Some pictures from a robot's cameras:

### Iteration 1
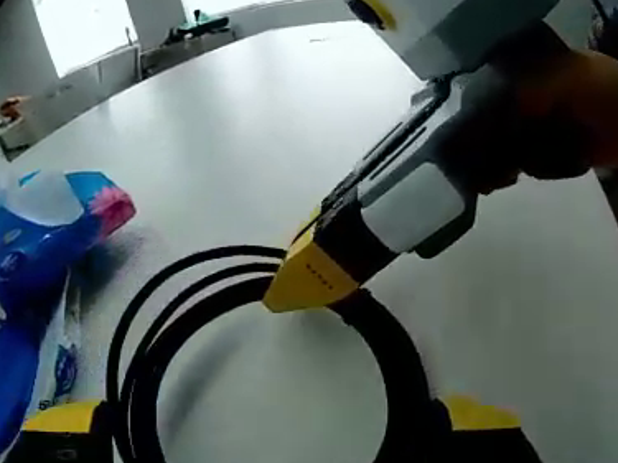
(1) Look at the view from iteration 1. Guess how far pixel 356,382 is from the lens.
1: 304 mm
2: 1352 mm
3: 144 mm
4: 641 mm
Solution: 3
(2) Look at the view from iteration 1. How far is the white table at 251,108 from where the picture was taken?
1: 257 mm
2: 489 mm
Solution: 2

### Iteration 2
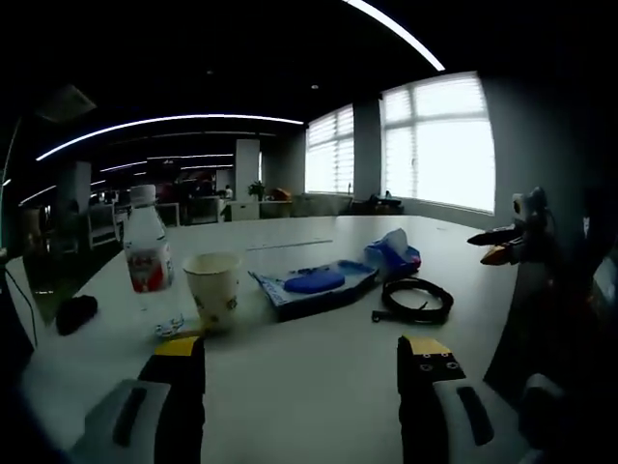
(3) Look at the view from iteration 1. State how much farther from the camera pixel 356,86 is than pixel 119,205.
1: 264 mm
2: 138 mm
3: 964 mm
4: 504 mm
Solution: 1
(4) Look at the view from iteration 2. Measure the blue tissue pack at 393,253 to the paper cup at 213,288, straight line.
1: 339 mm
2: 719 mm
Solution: 1
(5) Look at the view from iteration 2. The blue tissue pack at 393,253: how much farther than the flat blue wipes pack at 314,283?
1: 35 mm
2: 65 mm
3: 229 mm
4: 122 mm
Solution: 2
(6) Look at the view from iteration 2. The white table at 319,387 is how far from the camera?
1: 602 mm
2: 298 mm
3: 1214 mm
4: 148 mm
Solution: 4
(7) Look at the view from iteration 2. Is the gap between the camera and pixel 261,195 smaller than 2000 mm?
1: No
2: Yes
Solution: 1
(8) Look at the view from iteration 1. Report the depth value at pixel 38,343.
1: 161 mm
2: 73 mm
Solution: 1
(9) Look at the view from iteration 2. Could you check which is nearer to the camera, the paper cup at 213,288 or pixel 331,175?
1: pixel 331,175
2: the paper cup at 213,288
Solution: 2
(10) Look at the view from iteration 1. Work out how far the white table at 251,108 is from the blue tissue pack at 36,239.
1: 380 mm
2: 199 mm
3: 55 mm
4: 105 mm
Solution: 1
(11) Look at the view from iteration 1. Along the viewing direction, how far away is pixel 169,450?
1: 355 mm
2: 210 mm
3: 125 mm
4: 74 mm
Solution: 3
